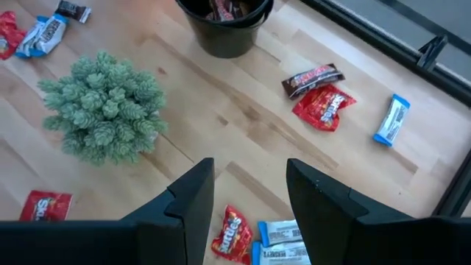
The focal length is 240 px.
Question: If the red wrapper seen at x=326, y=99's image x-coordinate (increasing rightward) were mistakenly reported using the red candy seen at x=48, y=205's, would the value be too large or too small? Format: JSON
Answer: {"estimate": "too small"}

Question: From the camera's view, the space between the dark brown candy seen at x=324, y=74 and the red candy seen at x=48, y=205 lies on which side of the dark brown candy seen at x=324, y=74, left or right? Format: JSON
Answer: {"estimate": "left"}

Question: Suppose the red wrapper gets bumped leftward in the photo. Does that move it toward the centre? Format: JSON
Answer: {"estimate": "yes"}

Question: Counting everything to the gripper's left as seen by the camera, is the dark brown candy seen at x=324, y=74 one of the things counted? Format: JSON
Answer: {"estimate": "no"}

